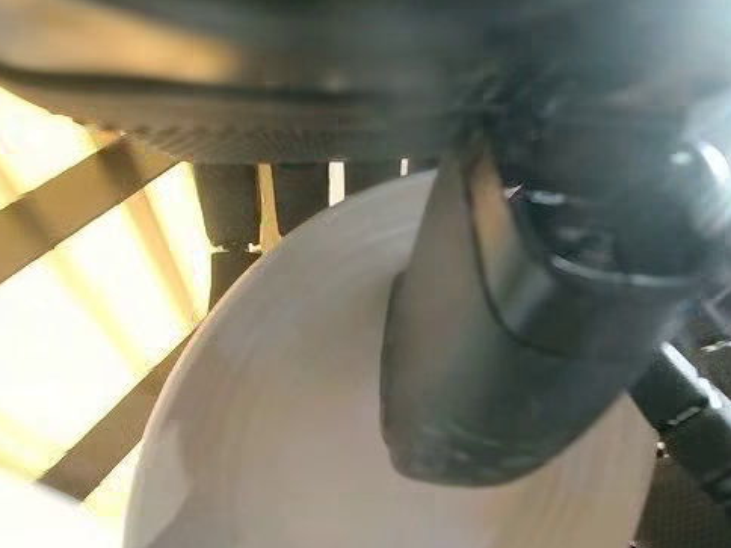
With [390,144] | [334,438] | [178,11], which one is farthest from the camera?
[334,438]

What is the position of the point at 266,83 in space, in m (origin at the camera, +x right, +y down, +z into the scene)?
(-0.013, -0.025, 0.062)

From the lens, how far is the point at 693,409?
0.480 feet

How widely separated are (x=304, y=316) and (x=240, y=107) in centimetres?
4.5

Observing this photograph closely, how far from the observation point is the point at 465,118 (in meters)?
0.066

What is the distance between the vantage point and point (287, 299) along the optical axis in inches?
3.68

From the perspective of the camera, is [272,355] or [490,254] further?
[272,355]

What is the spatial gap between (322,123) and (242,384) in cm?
5.6

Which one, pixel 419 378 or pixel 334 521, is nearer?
pixel 419 378

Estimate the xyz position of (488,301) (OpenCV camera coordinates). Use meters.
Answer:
(0.017, 0.004, 0.063)

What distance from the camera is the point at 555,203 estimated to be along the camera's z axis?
0.197 feet

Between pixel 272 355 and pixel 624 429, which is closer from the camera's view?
pixel 272 355

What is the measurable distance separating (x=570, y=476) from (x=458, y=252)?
0.110 meters

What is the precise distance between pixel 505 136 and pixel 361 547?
4.48 inches

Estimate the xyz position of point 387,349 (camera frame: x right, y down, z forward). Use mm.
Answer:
(5, 17, 99)

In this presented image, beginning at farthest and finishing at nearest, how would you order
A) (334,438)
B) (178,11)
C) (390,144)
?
(334,438), (390,144), (178,11)

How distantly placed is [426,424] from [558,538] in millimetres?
88

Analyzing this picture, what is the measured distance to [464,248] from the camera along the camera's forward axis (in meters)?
0.066

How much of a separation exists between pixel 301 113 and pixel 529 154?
0.033 m

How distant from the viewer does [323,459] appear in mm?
114

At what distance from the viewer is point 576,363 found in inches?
2.50

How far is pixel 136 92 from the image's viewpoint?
0.206ft

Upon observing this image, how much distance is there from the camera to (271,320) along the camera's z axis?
93 mm
